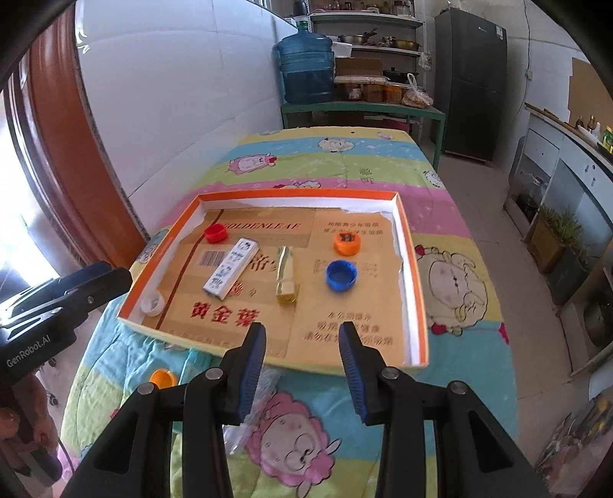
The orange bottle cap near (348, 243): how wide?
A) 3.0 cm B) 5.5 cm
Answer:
A)
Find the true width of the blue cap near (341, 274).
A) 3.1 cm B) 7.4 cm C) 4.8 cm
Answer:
A)
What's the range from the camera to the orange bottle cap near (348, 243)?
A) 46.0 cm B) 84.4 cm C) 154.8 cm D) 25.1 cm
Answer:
D)
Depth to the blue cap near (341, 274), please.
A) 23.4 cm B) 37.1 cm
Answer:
A)
